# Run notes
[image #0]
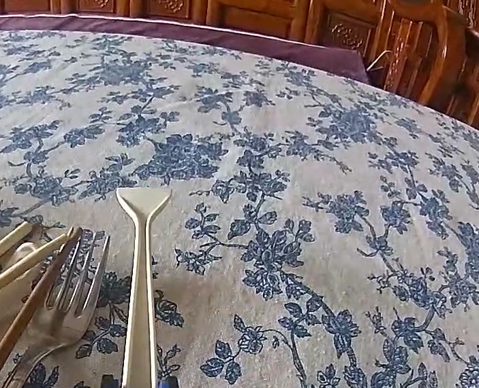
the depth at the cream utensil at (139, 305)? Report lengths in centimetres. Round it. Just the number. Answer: 14
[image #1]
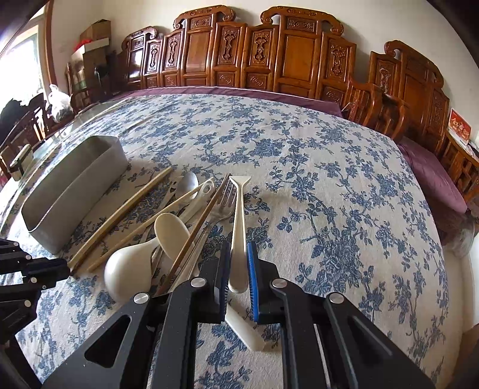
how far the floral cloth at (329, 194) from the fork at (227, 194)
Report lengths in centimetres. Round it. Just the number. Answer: 14
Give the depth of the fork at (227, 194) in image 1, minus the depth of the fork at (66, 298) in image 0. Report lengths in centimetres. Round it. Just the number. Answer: 5
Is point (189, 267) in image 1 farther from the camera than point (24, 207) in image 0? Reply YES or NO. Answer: NO.
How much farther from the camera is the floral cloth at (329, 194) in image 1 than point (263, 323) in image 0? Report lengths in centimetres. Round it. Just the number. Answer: 5
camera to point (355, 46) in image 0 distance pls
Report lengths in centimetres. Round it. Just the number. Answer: 106
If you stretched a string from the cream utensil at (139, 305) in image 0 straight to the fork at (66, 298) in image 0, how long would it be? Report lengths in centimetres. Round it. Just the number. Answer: 4
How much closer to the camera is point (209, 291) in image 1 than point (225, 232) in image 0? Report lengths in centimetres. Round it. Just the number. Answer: 15
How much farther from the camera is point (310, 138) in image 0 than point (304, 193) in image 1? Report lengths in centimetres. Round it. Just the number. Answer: 11
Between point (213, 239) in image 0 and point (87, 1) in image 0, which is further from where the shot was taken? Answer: point (87, 1) in image 0
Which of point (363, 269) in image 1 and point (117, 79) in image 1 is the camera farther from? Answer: point (117, 79) in image 1
